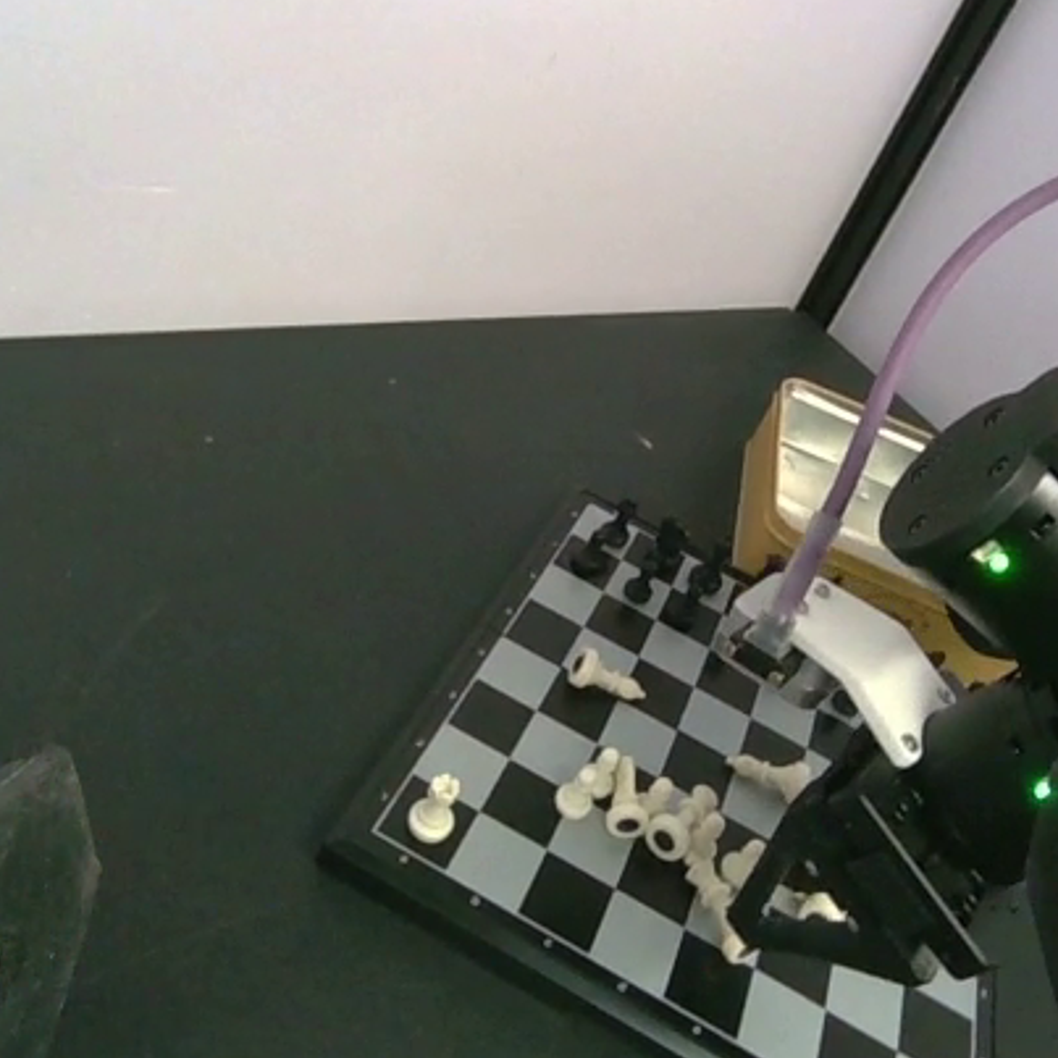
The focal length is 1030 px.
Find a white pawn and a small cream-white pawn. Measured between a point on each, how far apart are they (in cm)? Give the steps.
White pawn: at (434, 815), depth ≈ 40.3 cm
Small cream-white pawn: at (592, 673), depth ≈ 48.2 cm
Gap across the image ≈ 7.6 cm
Depth gap = 48.2 − 40.3 = 7.9 cm
Distance = √(gap across the image² + depth gap²) = √(7.6² + 7.9²) = 11.0 cm
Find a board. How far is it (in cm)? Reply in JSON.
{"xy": [573, 907], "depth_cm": 40.1}
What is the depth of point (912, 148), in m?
0.899
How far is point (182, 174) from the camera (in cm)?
58.5
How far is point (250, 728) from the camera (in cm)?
43.3
